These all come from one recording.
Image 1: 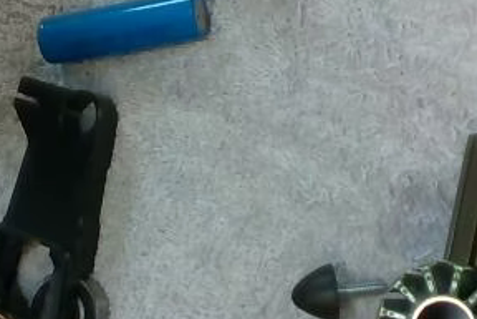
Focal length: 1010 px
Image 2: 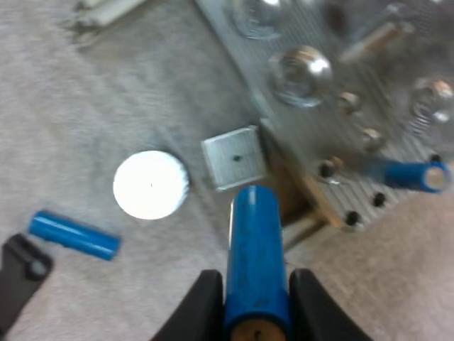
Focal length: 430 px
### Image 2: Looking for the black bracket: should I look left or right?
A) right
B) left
B)

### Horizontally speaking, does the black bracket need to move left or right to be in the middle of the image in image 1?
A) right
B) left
A)

